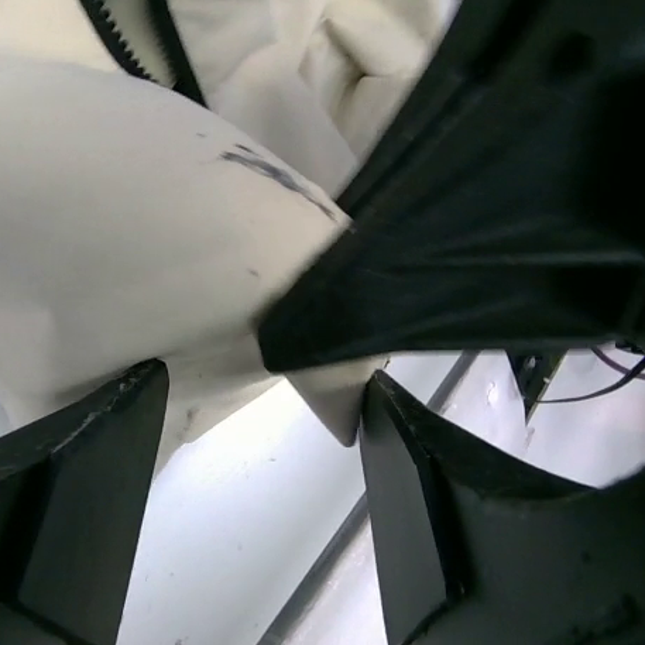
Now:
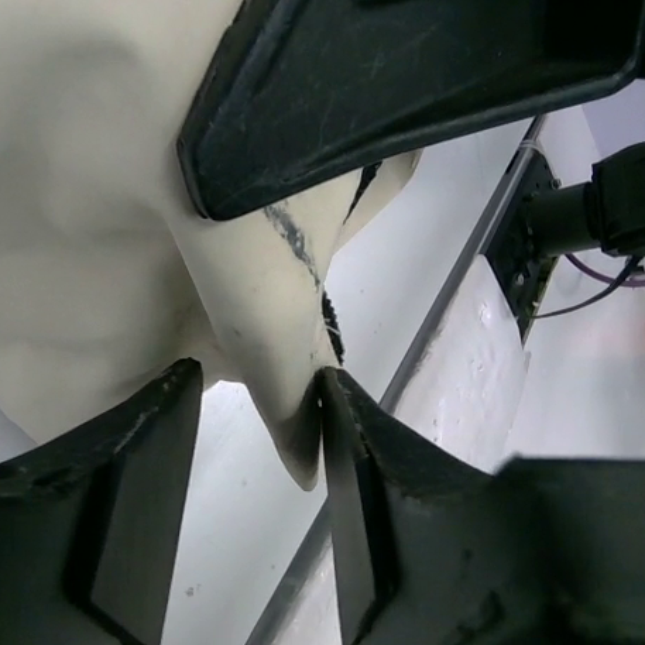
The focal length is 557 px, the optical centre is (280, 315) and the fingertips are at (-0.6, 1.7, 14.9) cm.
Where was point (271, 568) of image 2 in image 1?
[254, 626]
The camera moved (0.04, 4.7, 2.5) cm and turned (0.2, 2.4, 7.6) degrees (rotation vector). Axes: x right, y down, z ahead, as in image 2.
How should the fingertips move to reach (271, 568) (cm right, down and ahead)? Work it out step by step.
Match in image 1: (254, 626)
Lens distortion: small
With the camera's turn undone = (254, 626) rotated by (-0.2, -2.4, -7.6) degrees = (272, 631)
Parallax in y = 631 - 568 = 63 px
Pixels from centre = 631 - 315 = 316 px
Depth = (focal length · move down - pixels from centre · move ahead) / parallax = (557 · 4.7 - 316 · 2.5) / 63 = (2617.9 - 790) / 63 = 1827.9 / 63 = 29.0 cm
Right of the camera = (x - centre x) · depth / focal length = (271 - 280) · 29.0 / 557 = -0.5 cm
Down from the camera = (y - centre y) · depth / focal length = (568 - 315) · 29.0 / 557 = 13.2 cm
From the fingertips = (right, down, depth) - fingertips = (-0.5, 13.2, 29.0) - (-0.6, 1.7, 14.9) = (0.1, 11.5, 14.1) cm
Is that point where the fingertips would close? no
